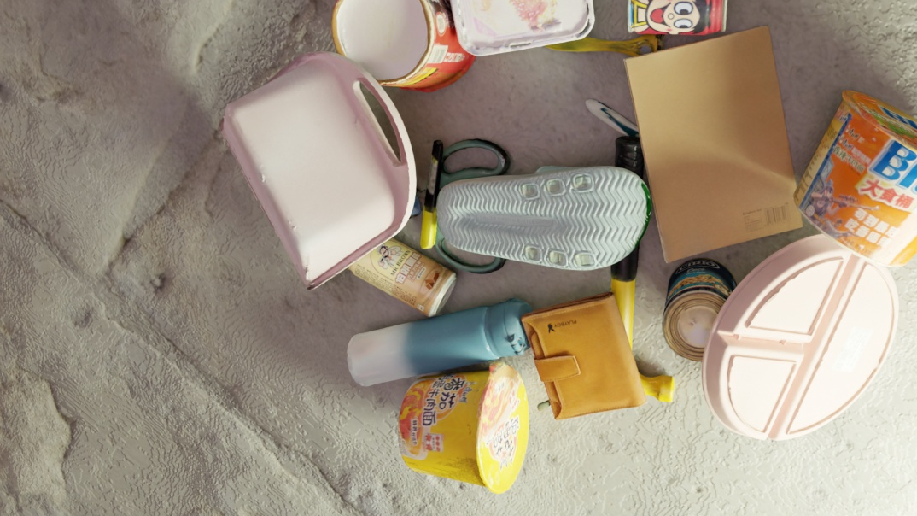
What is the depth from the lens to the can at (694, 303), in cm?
80.3
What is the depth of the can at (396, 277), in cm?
89.6
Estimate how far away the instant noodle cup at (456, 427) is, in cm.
89.1
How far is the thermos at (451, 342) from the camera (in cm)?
90.3
